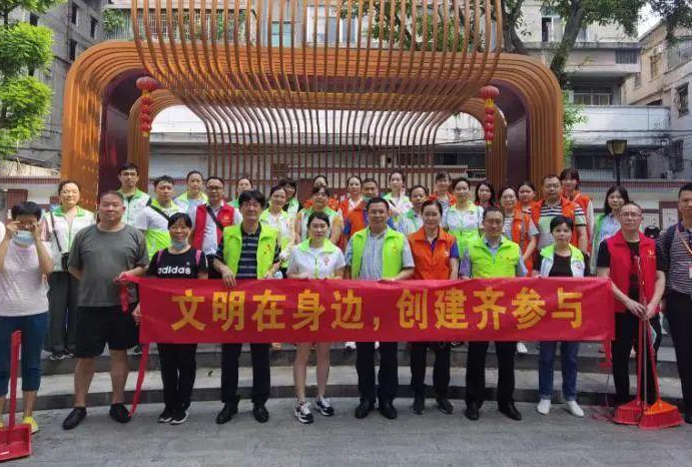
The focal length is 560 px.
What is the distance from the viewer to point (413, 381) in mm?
4430

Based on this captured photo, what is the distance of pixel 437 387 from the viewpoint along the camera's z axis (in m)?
4.45

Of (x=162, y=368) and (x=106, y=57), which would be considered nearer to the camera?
(x=162, y=368)

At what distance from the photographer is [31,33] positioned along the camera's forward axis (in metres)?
14.3

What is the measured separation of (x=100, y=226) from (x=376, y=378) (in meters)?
2.48

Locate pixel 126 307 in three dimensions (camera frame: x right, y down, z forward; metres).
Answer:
(-1.57, 0.52, 4.10)

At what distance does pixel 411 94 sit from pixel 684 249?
407 cm

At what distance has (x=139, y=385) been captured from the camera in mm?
4251

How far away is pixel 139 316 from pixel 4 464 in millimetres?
1151

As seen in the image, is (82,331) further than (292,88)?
No

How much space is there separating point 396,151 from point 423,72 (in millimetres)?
2766

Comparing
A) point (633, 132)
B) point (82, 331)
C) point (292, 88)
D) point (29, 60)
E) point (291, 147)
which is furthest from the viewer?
point (633, 132)

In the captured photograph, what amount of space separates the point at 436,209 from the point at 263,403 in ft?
6.39

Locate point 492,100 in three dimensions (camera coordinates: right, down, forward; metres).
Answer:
(1.97, -1.78, 7.38)

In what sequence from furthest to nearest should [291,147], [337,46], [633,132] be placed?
[633,132]
[291,147]
[337,46]

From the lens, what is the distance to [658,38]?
22.0 metres

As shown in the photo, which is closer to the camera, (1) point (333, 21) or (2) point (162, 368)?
(2) point (162, 368)

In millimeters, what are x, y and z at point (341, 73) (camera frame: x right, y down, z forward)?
(-47, -1974, 6805)

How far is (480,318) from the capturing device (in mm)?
4303

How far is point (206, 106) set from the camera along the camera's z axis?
312 inches

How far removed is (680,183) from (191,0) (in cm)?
1565

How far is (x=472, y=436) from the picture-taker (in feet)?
13.1

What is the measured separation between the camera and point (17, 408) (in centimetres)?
440
